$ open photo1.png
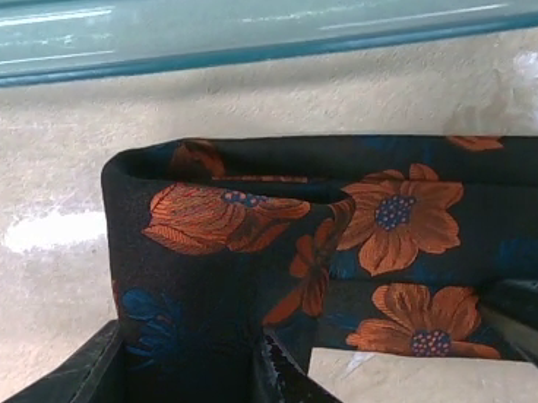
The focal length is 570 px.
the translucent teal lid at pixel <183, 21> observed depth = 94 mm
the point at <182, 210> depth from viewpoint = 113 mm
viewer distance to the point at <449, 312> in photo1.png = 186 mm
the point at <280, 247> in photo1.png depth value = 122 mm
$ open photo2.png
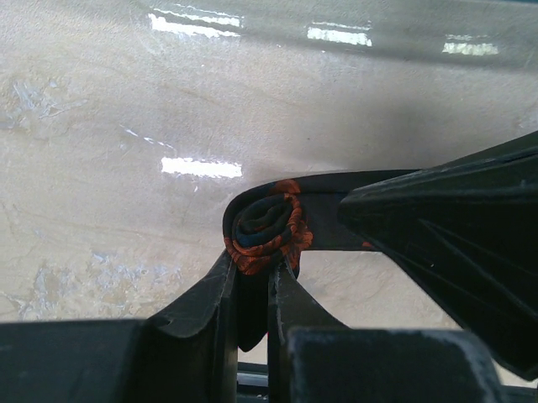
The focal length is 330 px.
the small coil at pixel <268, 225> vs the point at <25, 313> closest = the small coil at pixel <268, 225>
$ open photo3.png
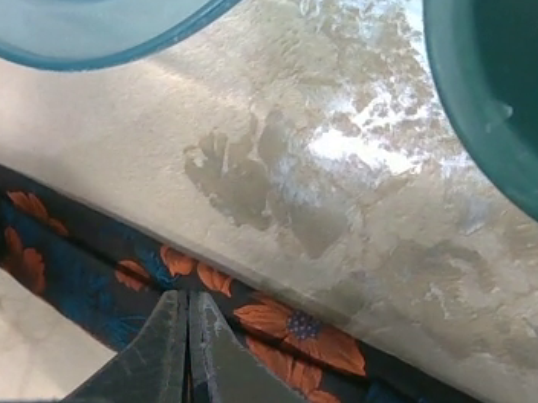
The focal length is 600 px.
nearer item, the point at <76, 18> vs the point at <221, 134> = the point at <76, 18>
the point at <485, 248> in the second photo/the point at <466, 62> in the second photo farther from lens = the point at <466, 62> in the second photo
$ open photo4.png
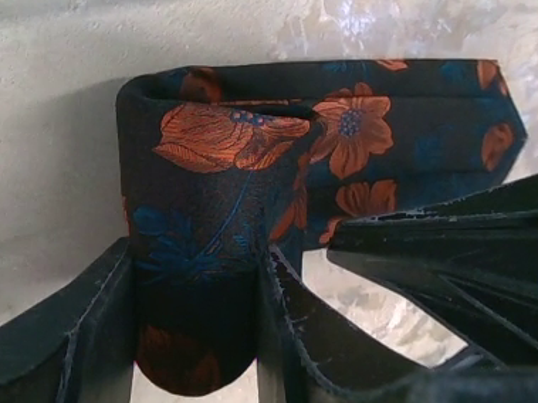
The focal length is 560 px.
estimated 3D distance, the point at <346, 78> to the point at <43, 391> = 163 mm
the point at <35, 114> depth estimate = 147 mm
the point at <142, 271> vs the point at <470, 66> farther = the point at <470, 66>
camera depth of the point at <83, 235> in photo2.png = 210 mm
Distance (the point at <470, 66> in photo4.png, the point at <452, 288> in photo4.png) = 114 mm
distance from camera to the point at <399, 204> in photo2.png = 111 mm
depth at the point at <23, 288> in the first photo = 183 mm
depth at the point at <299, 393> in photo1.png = 95 mm
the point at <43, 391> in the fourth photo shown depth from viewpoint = 64 mm
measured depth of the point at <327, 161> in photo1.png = 177 mm
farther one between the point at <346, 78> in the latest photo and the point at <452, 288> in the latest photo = the point at <346, 78> in the latest photo
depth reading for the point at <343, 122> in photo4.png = 200 mm
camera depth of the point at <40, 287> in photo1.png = 184 mm
